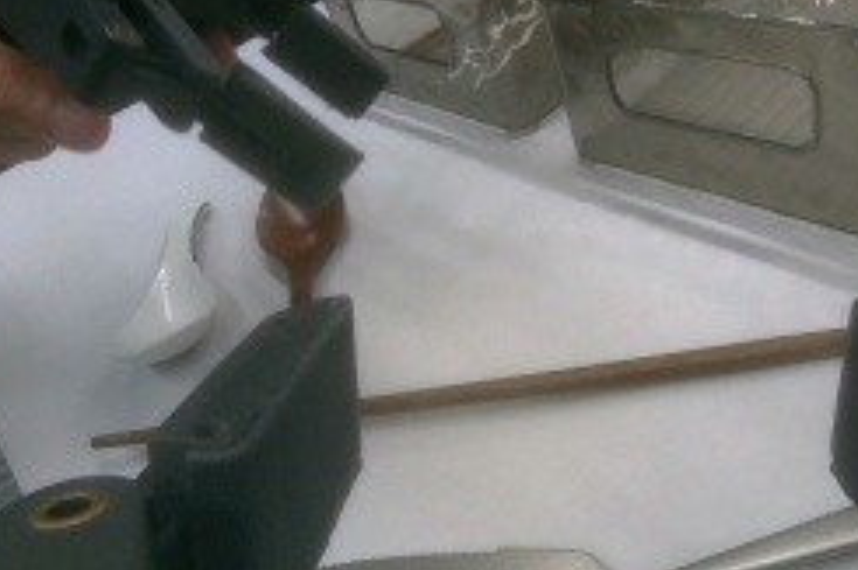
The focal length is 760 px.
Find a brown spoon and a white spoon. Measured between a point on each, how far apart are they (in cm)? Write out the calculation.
Brown spoon: pixel (299, 232), depth ≈ 32.5 cm
White spoon: pixel (169, 319), depth ≈ 31.1 cm
Gap in the image plane ≈ 6.2 cm
Depth gap = 32.5 − 31.1 = 1.4 cm
Distance = √(gap in the image plane² + depth gap²) = √(6.2² + 1.4²) = 6.4 cm
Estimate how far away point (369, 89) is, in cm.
28.7
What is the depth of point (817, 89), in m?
0.231
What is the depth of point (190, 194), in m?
0.402
